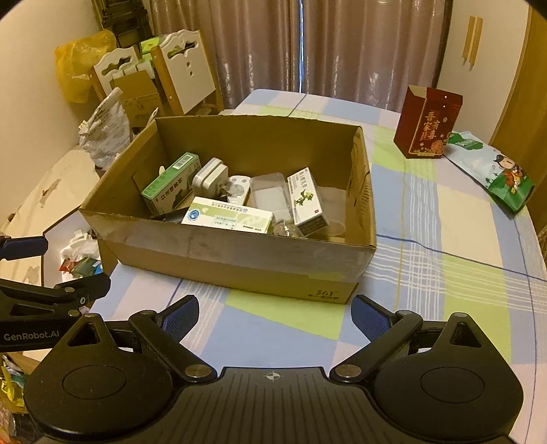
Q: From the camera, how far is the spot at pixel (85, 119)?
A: 1134 mm or so.
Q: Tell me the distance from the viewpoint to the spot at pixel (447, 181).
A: The depth is 432 mm.
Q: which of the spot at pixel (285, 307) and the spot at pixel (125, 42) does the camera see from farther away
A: It's the spot at pixel (125, 42).
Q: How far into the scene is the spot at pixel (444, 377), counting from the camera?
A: 47 mm or so.
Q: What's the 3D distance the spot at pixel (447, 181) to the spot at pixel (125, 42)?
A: approx 1920 mm
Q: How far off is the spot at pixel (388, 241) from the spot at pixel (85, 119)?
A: They're about 1701 mm apart.
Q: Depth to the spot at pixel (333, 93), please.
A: Roughly 1370 mm.
